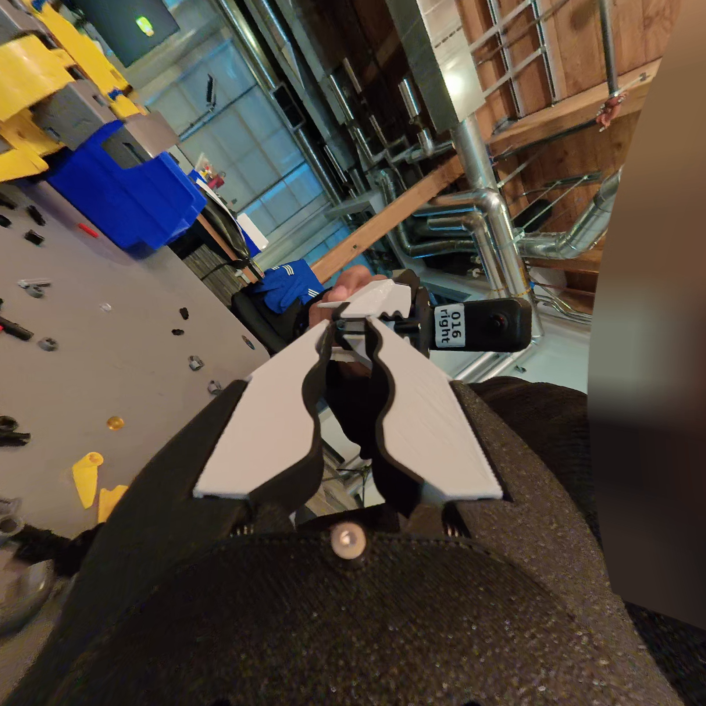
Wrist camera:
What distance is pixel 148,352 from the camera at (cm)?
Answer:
The depth is 24.6 centimetres.
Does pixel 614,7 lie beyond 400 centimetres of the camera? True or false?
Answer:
false
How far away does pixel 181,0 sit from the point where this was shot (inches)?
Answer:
It's 181.0 inches away.
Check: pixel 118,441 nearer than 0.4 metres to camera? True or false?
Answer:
true
